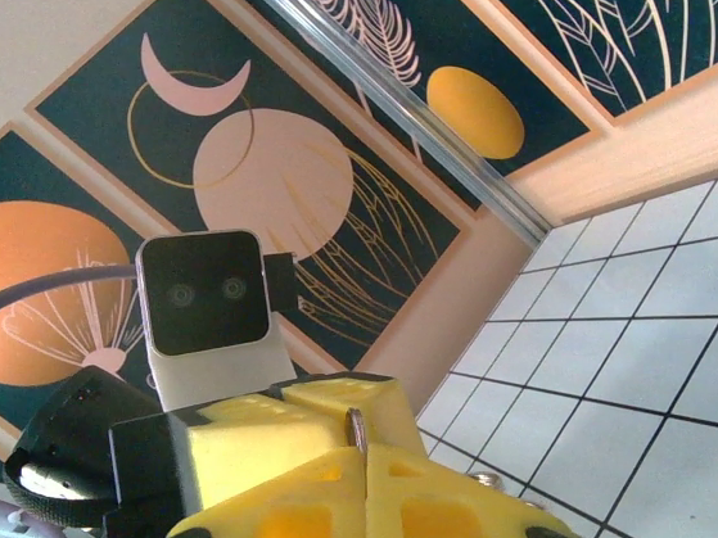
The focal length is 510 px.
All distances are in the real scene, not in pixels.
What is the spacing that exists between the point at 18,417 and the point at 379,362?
0.52 metres

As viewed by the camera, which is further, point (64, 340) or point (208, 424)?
point (64, 340)

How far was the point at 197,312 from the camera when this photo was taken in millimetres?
179

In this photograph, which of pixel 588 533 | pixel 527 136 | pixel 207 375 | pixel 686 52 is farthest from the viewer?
pixel 527 136

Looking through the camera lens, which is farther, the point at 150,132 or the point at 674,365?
the point at 150,132

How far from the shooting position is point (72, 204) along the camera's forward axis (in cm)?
72.9

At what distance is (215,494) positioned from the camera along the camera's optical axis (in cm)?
10.8

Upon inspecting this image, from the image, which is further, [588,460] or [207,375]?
[588,460]

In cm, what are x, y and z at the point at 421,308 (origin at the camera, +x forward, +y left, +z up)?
(84.3, -10.4, -6.7)

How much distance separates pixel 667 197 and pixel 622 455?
1.192ft

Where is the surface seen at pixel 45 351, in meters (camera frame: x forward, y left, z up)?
(0.700, 0.440, -0.116)

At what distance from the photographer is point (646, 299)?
1.698ft

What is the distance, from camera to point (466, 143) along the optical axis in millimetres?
863

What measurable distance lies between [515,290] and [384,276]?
20.9 cm

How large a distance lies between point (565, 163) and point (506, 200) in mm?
148

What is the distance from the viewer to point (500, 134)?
788 millimetres

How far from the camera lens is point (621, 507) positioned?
0.37m

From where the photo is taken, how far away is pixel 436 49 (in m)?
0.74

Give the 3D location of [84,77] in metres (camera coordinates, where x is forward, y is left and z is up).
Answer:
(0.751, 0.407, 0.283)

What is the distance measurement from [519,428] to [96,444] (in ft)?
1.45

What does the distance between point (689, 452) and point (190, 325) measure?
363mm

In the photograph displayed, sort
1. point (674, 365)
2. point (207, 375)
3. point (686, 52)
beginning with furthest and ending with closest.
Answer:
point (686, 52), point (674, 365), point (207, 375)

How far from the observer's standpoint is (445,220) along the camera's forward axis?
2.871ft
